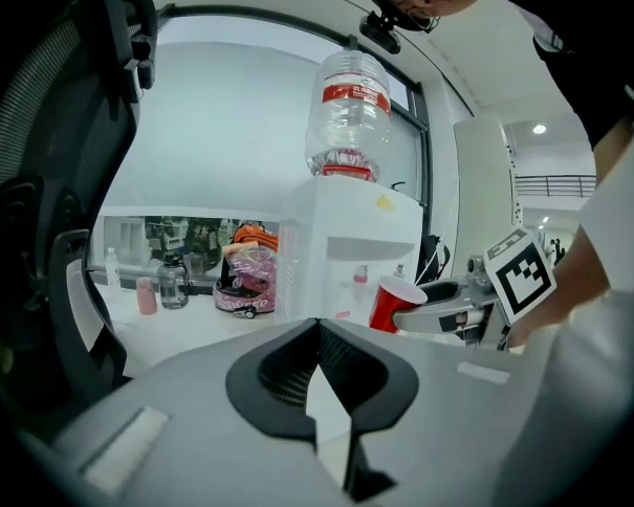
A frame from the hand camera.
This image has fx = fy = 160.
camera range to the spot at 255,131 ... 25.8 inches
the spot at 175,290 depth ... 19.7 inches
3D dist the spot at 242,234 to the spot at 283,166 ... 16.6 inches
